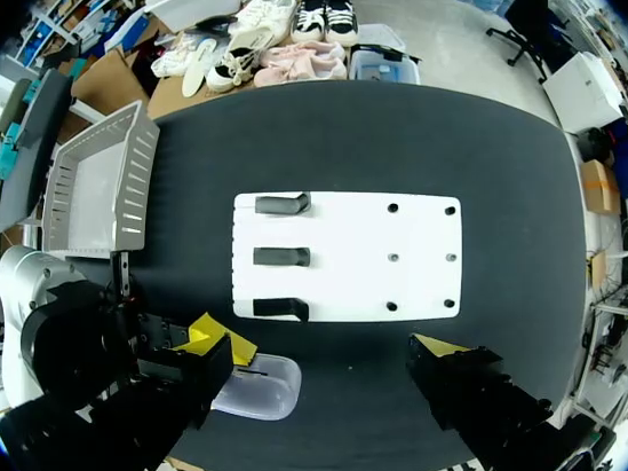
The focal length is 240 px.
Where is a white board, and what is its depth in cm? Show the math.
Position in the image: (378, 256)
Edges: (347, 193), (347, 321)
Span in pixels = 321 - 193 = 128 px
True span ≈ 15.8 cm
Distance = focal length · true span / span in pixels = 240 · 15.8 / 128 = 29.6 cm
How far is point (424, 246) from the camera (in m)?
0.284
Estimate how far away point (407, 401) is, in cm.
28.7
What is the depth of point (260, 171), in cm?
30.6
